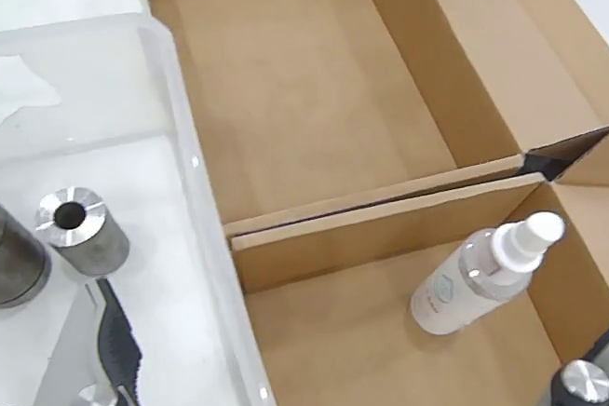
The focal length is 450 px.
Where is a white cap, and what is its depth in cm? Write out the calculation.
Position in the image: (518, 246)
Endpoints: (495, 257), (563, 231)
Apparent span = √((563 − 495)² + (257 − 231)²) = 73 px
Real span ≈ 3.3 cm
Depth = focal length × real span ÷ apparent span = 450 × 3.3 ÷ 73 = 20.3 cm
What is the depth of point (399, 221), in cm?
28.1
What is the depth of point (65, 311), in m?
0.28
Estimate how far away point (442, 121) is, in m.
0.38
